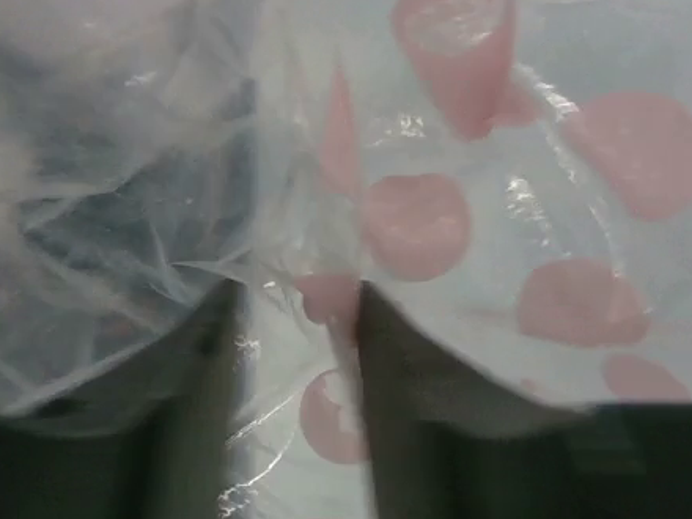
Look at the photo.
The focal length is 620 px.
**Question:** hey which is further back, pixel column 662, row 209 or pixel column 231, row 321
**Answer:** pixel column 662, row 209

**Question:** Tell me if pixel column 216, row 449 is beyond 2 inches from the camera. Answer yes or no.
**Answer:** yes

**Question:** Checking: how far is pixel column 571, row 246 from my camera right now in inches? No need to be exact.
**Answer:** 9 inches

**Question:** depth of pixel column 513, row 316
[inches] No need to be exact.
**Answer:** 9 inches

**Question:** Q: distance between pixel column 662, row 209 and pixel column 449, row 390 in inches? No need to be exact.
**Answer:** 7 inches

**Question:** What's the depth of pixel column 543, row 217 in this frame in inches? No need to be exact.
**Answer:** 9 inches

